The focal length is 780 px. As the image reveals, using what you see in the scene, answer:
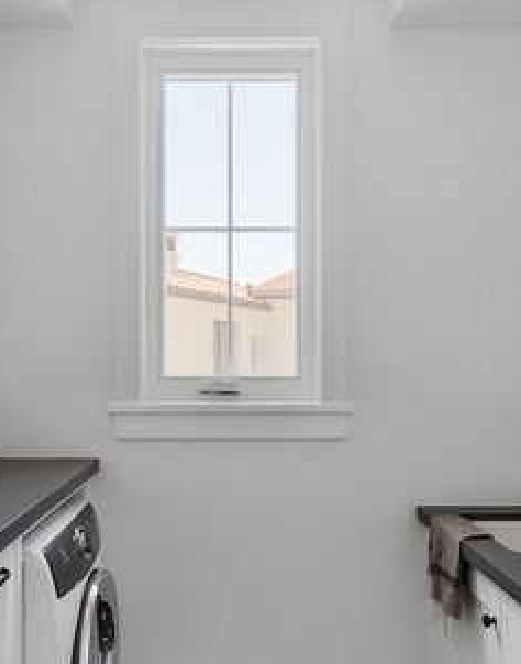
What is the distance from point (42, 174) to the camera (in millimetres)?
2358

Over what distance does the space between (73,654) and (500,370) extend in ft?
4.75

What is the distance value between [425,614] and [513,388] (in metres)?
0.73

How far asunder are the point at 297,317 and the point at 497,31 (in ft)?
3.39

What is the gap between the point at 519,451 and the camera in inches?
92.6

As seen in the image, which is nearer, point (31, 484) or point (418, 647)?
point (31, 484)

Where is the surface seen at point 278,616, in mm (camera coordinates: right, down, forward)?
(52, 856, 2314)

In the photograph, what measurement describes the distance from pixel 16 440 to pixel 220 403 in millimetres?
623

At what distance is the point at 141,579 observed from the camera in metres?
2.30

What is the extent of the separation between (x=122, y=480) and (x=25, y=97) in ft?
3.87

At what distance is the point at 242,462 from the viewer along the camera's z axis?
233cm

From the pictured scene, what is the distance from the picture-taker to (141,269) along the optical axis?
2.35 m

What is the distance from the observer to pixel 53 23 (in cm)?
234

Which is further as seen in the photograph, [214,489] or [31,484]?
[214,489]

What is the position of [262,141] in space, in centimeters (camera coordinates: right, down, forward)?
(0, -59, 248)

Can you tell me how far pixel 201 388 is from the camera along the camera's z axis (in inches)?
94.8

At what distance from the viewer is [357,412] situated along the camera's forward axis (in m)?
2.35

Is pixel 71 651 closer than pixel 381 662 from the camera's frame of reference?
Yes

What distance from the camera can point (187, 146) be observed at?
2463 mm

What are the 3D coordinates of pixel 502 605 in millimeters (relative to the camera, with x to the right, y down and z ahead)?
(523, 595, 1685)

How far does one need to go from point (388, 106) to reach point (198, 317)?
851 mm
